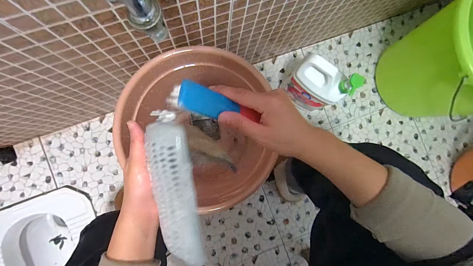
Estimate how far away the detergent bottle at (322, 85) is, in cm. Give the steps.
Edges: (280, 86), (365, 79)
Physical size ≈ 24.5 cm
Size in pixels = sqrt((365 - 280)^2 + (86 - 79)^2) = 85 px
Focal length ≈ 230 px
Distance = focal length * physical size / size in pixels = 230 * 24.5 / 85 = 66.3 cm
